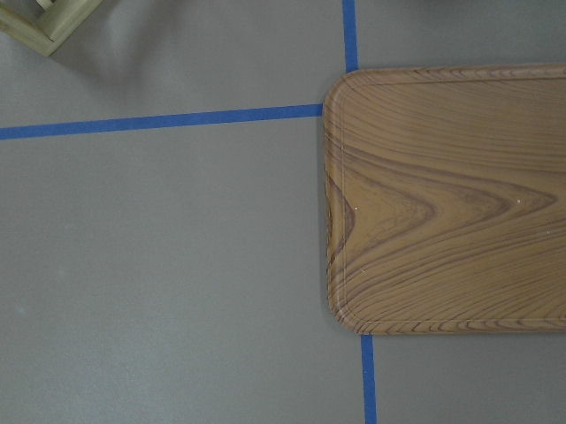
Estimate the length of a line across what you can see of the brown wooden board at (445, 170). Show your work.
Actual span ≈ 21.2 cm
Endpoints: (444, 68), (448, 331)
Span in the image = √((448 − 444)² + (331 − 68)²) = 263 px
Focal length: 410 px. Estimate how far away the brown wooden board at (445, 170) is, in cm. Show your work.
Depth = focal length × actual span ÷ span in the image = 410 × 21.2 ÷ 263 = 33.0 cm
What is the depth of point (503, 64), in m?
0.330
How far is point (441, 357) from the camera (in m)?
0.346
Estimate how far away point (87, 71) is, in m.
0.347
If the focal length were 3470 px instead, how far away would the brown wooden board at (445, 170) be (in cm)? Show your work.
Depth = focal length × actual span ÷ span in the image = 3470 × 21.2 ÷ 263 = 279.7 cm
